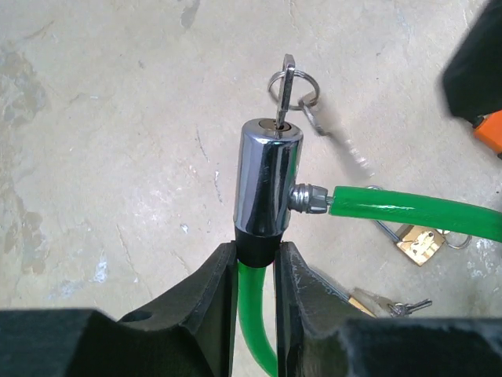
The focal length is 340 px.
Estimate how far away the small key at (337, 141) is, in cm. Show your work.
Physical size ≈ 8.7 cm
Edges: (307, 94), (362, 179)
Size in the image = √((362 − 307)² + (179 − 94)²) = 101 px
Depth = focal length × physical size / size in the image = 340 × 8.7 / 101 = 29.3 cm
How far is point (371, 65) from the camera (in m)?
0.286
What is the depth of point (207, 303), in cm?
8.5
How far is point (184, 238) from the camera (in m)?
0.295
